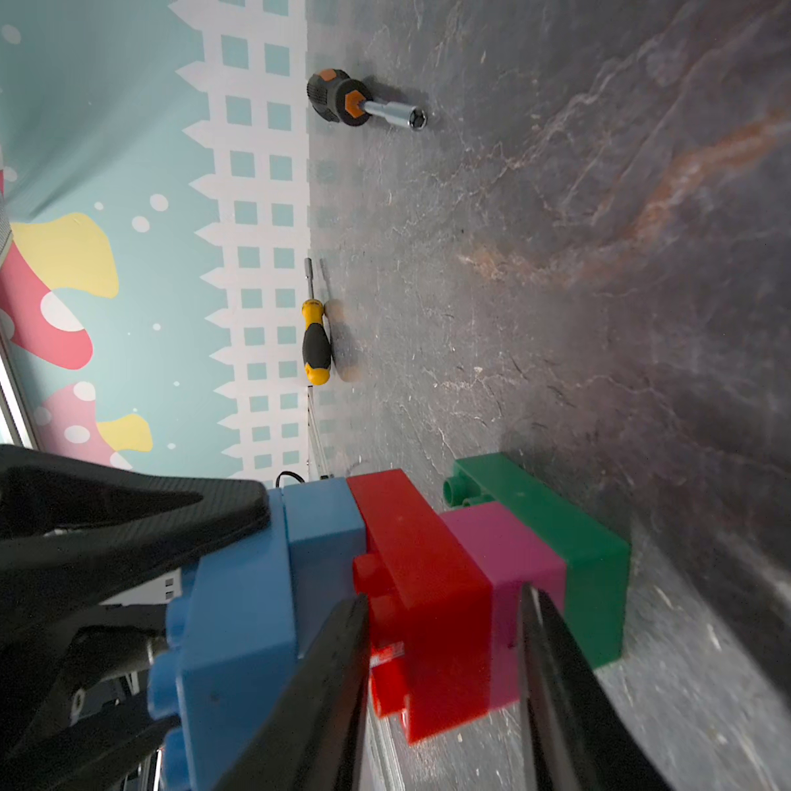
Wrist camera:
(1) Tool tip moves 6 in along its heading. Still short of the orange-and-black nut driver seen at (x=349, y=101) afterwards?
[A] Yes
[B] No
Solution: [A]
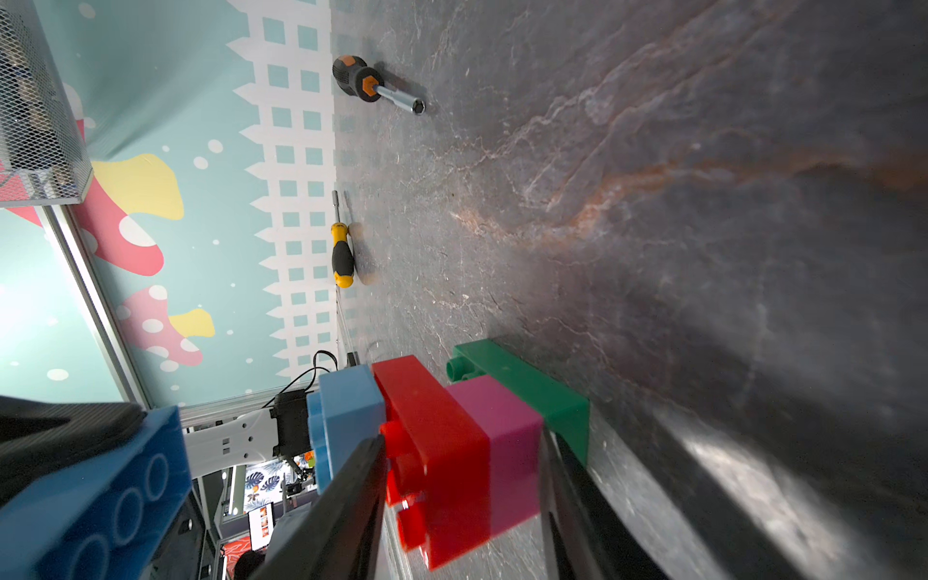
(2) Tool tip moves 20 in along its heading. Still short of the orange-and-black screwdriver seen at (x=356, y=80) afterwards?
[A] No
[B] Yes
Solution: [A]
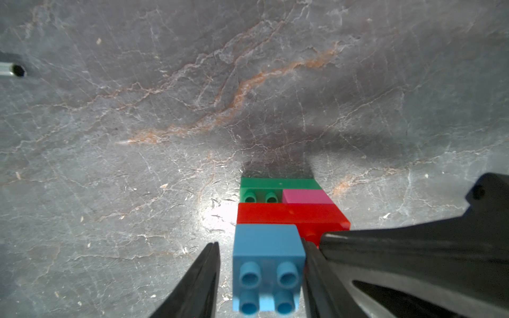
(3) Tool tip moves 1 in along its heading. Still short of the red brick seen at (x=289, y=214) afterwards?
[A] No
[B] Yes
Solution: [A]
